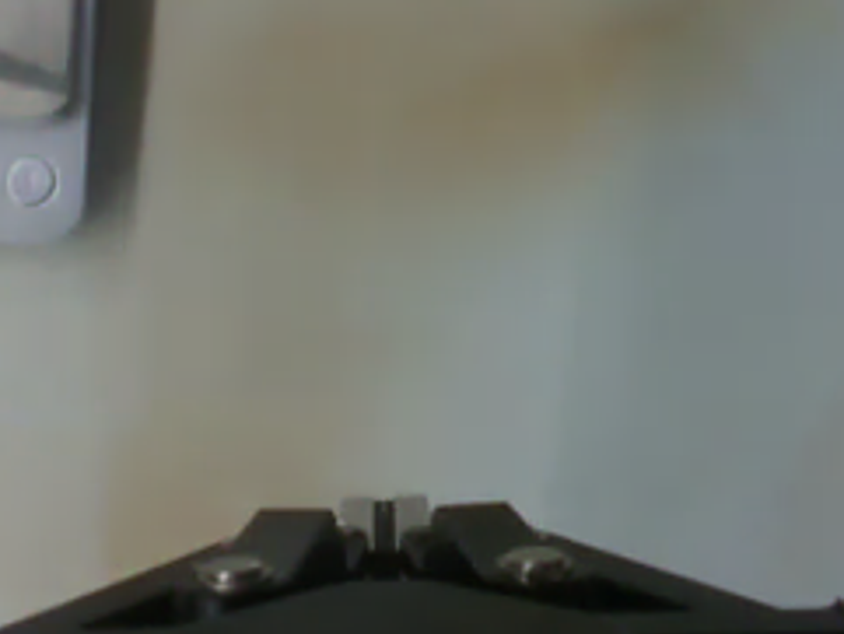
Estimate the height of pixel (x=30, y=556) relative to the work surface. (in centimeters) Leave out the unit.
0.0
